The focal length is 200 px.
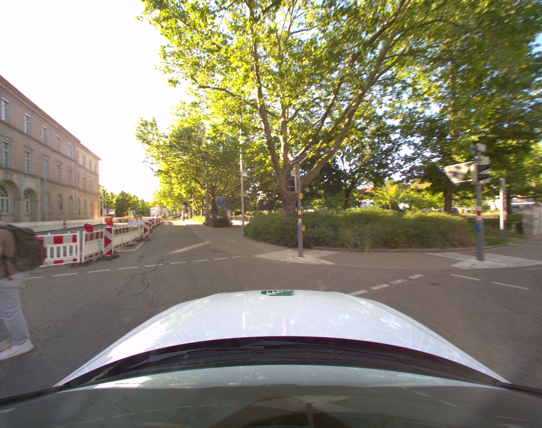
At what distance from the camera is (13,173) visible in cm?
1925

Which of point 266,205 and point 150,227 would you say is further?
point 266,205

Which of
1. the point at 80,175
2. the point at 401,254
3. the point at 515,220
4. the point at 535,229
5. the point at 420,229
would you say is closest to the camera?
the point at 401,254

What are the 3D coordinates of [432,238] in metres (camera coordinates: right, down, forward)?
(5.88, 0.96, 7.58)

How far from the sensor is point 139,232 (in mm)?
12797

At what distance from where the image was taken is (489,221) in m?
11.2

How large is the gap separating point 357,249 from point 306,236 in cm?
210

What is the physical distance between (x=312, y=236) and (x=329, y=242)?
0.70 meters

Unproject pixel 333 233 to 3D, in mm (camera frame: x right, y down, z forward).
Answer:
(2441, 855, 8407)

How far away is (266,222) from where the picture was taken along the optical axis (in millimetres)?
10704

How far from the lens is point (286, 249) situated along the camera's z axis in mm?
8659

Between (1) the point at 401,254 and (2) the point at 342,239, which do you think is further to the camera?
(2) the point at 342,239

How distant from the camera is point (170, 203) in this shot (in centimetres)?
5655

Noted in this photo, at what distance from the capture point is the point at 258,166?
966 centimetres

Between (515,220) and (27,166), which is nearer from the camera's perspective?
(515,220)

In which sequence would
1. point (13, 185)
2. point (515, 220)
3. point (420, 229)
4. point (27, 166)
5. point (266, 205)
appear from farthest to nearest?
point (266, 205), point (27, 166), point (13, 185), point (515, 220), point (420, 229)

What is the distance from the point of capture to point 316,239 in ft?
28.5

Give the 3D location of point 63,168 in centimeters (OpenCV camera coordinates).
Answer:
(-2985, -611, 2868)

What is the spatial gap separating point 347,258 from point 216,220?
19440 mm

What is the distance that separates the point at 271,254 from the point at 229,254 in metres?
1.79

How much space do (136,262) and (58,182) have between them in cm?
3280

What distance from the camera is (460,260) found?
6136 millimetres

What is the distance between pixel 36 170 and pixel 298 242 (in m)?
31.7
